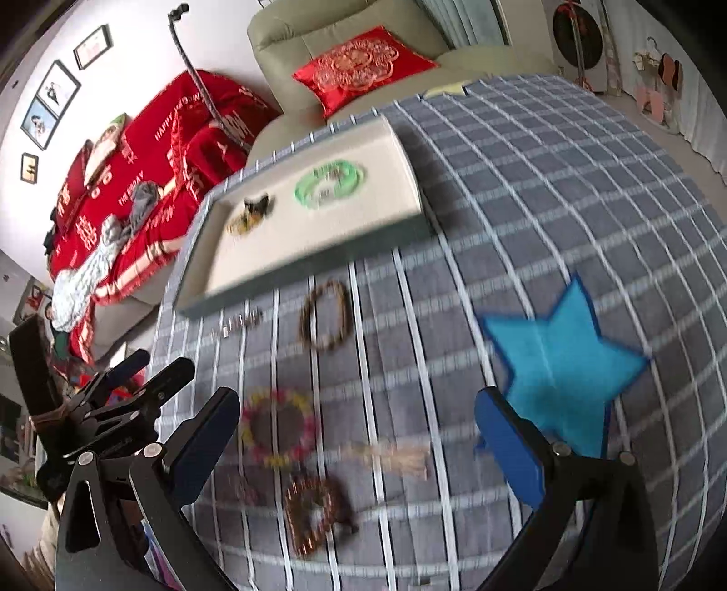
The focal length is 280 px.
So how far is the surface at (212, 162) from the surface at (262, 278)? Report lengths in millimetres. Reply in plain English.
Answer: Close to 811 millimeters.
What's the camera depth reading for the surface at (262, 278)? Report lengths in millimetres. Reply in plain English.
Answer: About 237 millimeters.
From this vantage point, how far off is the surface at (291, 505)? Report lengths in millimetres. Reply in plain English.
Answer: 155 millimeters from the camera.
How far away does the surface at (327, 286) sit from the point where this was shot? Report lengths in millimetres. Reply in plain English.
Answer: The surface at (327, 286) sits about 235 millimeters away.
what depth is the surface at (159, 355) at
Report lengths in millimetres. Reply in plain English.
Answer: The depth is 315 millimeters.
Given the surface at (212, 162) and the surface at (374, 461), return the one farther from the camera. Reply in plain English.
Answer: I think the surface at (212, 162).
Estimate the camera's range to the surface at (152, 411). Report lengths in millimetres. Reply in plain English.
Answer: Somewhere near 127 millimeters.
